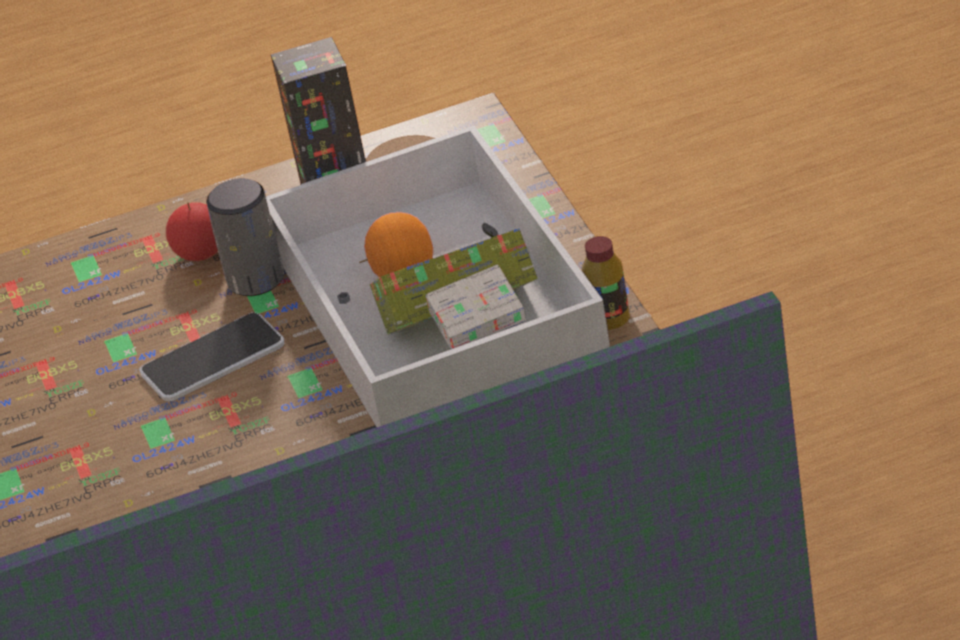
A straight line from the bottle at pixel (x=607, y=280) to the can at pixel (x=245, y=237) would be 42 cm long.
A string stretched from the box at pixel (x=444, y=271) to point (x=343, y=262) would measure 22 cm.
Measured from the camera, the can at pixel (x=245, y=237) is 322 cm away.
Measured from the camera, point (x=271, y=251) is 325 cm away.
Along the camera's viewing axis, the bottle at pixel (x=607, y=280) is 309 cm out.
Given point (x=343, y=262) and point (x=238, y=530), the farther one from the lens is point (x=343, y=262).
